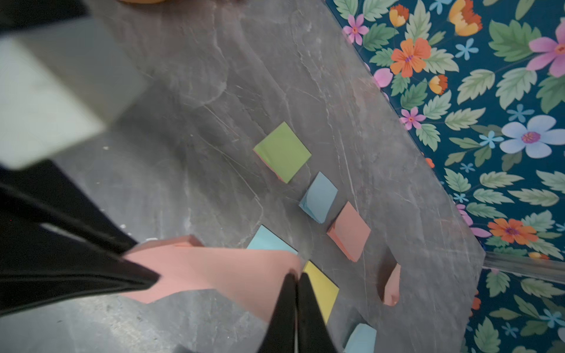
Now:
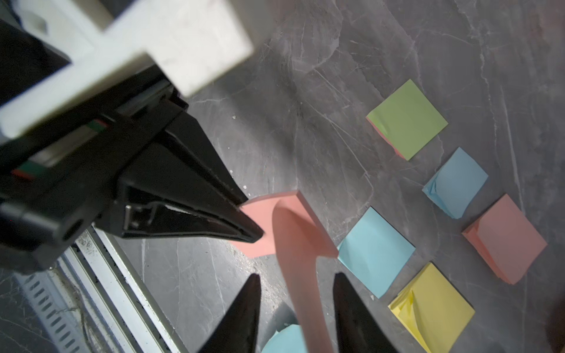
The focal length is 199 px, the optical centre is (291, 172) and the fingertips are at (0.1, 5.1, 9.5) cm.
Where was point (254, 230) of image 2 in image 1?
[146, 276]
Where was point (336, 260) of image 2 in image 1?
[234, 280]
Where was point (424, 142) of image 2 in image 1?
[297, 169]
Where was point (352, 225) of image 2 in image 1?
[247, 244]
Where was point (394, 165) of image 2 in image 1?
[278, 187]
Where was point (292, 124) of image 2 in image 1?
[182, 155]
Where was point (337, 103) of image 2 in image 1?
[227, 137]
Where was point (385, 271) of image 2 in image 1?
[277, 276]
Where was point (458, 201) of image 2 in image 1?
[322, 210]
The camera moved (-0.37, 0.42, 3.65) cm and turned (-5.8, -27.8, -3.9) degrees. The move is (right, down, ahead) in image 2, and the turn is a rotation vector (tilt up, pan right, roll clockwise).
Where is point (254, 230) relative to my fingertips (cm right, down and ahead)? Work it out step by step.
In image 1: (146, 276)
Lens distortion: small
With the camera's turn undone = (146, 276) rotated by (5.8, 27.8, 3.9) degrees = (260, 230)
Shift in x = 260 - 254 = 6 px, too small to triangulate
Depth: about 11.7 cm
Right of the camera: about -2.2 cm
Down from the camera: about 3.2 cm
Offset = (right, down, depth) - fingertips = (-2.2, 3.2, 11.7) - (0.1, 5.1, 9.5) = (-2.3, -1.9, 2.2) cm
Between the fingers? no
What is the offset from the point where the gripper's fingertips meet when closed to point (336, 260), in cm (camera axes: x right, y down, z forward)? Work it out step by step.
In image 1: (234, 280)
Lens distortion: small
With the camera's turn undone = (234, 280) rotated by (5.8, 27.8, 3.9) degrees = (327, 252)
Shift in x = 327 - 336 = -9 px, too small to triangulate
Depth: about 25.9 cm
Right of the camera: about 5.9 cm
Down from the camera: about 10.8 cm
Offset = (right, down, depth) - fingertips = (5.9, 10.8, 25.9) - (0.1, 5.1, 9.5) = (5.8, 5.7, 16.4) cm
Between the fingers? no
